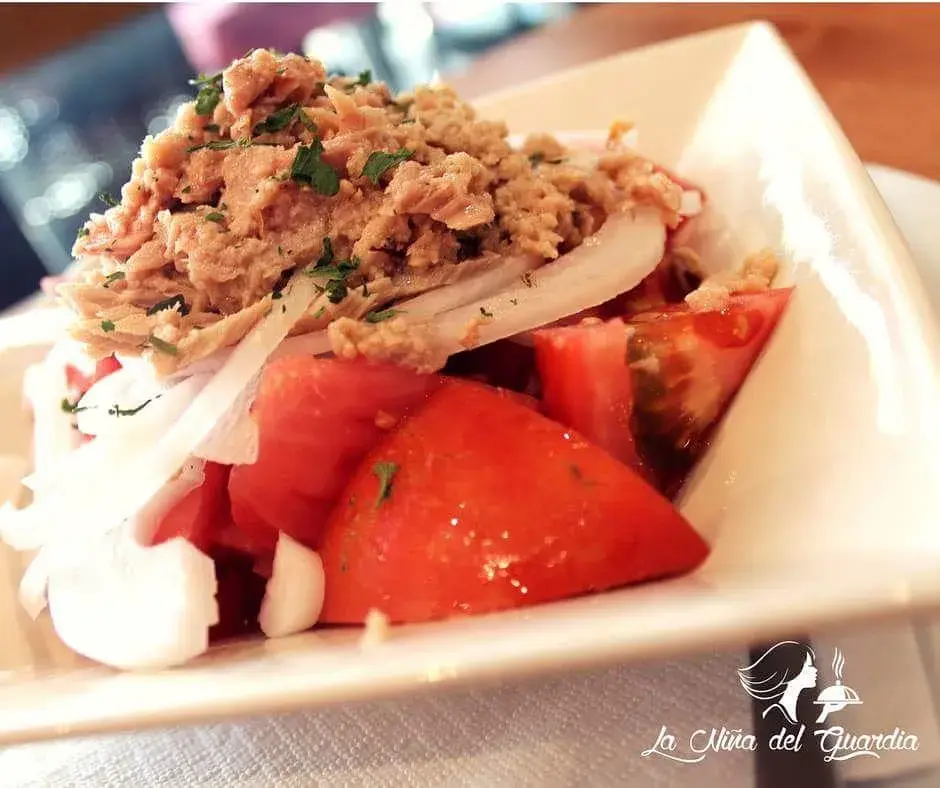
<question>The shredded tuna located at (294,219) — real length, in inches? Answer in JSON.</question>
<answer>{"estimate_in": 4.0}</answer>
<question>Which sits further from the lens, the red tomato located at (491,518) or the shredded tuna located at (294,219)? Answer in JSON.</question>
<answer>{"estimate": "shredded tuna"}</answer>
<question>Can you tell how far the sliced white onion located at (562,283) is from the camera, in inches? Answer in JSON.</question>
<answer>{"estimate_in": 9.4}</answer>
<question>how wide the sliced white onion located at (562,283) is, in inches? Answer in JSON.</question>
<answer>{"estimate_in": 0.4}</answer>
